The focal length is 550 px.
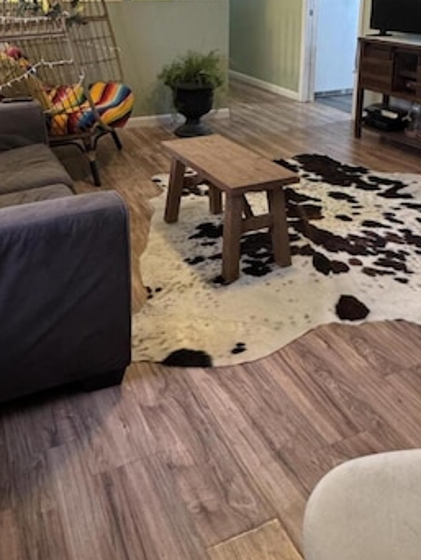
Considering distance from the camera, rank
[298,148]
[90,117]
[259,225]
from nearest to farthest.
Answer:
[259,225]
[90,117]
[298,148]

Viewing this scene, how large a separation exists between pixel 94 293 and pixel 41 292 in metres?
0.16

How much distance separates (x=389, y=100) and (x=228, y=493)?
3.78m

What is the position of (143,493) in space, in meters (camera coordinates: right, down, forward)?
(-0.18, 0.51, 1.64)

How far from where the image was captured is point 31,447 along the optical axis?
1.76 m

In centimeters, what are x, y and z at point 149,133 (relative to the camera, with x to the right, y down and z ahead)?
(-52, -126, 452)

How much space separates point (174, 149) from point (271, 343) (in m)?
1.13

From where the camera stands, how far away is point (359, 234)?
2864 millimetres

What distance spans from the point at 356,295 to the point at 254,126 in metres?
2.68

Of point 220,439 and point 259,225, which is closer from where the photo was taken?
point 220,439

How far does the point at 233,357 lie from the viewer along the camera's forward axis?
82.6 inches

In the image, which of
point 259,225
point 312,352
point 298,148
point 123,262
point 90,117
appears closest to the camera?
point 123,262

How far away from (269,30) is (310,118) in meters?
1.54

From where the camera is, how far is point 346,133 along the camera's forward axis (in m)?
4.52

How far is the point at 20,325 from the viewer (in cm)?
166

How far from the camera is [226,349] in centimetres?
213

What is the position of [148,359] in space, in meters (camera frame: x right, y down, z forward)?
(-0.22, 0.24, 2.09)

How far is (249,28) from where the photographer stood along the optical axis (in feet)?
20.0

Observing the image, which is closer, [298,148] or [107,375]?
[107,375]

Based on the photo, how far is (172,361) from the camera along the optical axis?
2077 millimetres

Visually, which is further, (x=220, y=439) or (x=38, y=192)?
(x=38, y=192)

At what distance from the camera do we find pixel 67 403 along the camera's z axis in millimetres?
1916

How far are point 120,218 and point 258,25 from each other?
5.13 metres
